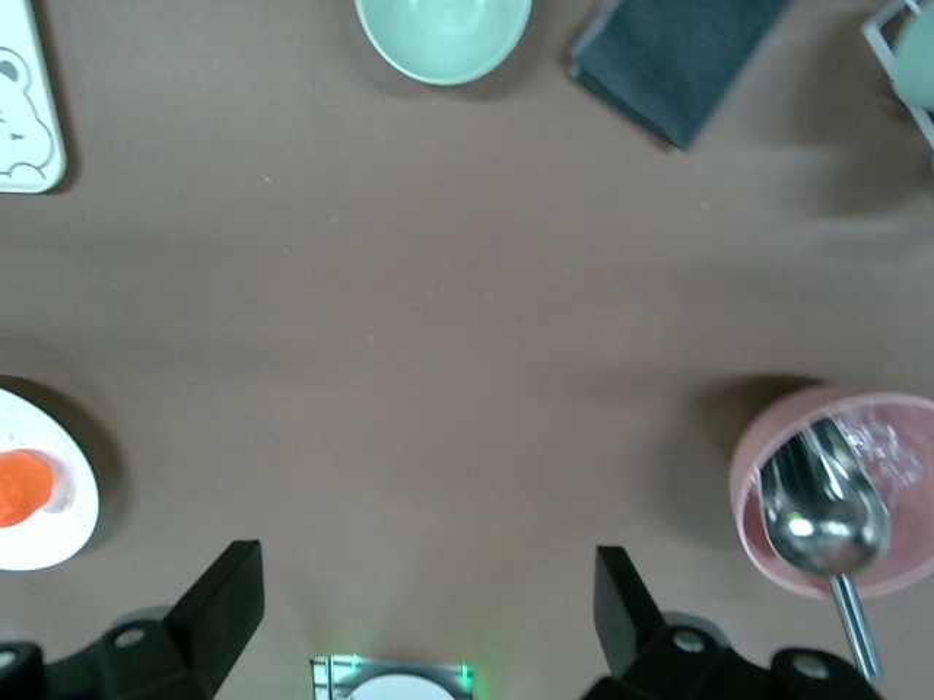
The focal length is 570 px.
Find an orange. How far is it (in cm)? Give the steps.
Pixel: (24, 473)
Edge pixels: (26, 452), (26, 516)
Apparent span = 516 - 452 = 64 px
Actual span ≈ 6.4 cm
Depth = focal length × actual span / apparent span = 570 × 6.4 / 64 = 57.0 cm
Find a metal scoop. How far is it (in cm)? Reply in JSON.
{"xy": [825, 516], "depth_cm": 49.2}
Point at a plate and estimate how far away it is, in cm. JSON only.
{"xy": [56, 531], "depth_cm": 60.7}
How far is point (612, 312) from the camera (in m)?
0.515
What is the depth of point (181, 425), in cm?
57.5
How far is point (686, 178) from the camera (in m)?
0.470
